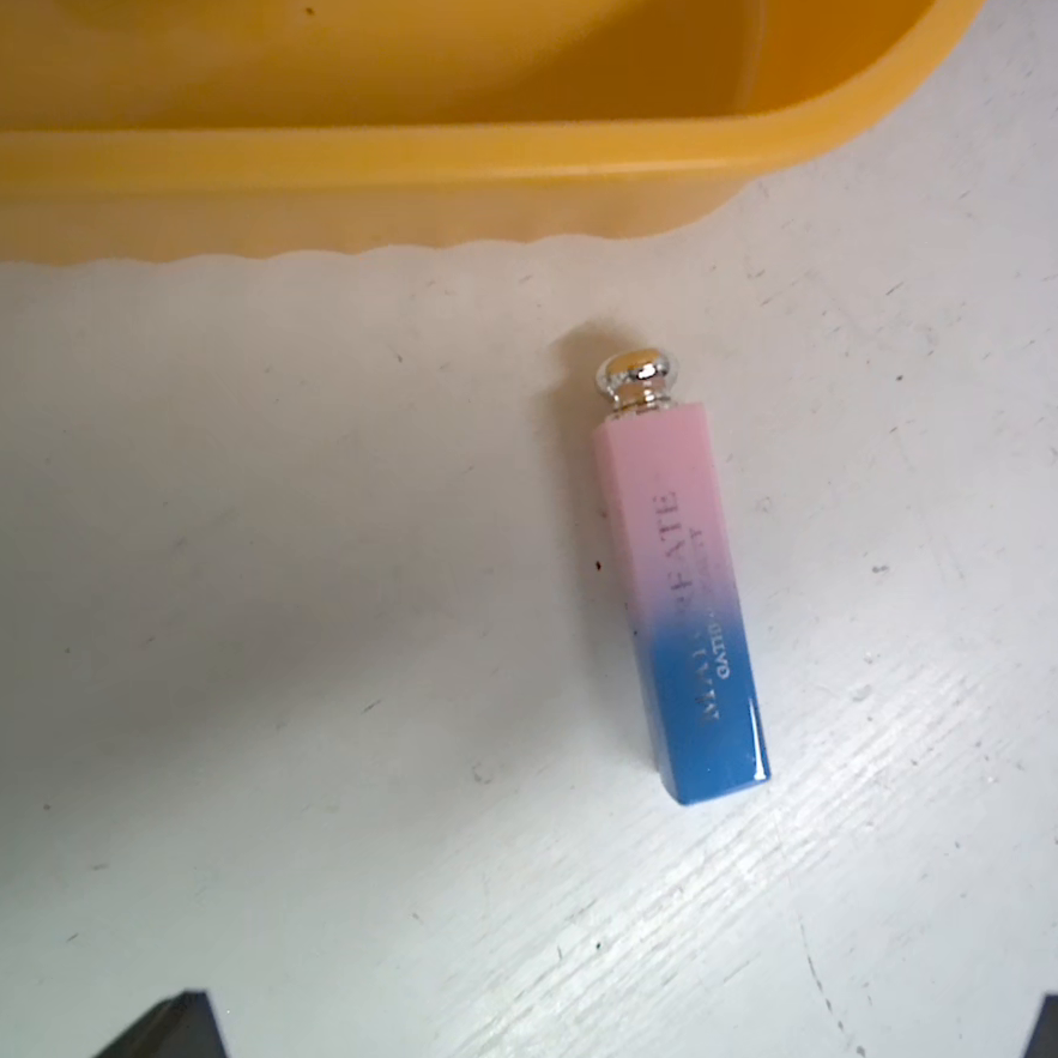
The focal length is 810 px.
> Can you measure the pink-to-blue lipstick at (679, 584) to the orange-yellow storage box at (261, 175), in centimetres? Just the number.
8.7
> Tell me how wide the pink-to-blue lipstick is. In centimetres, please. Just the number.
2.0
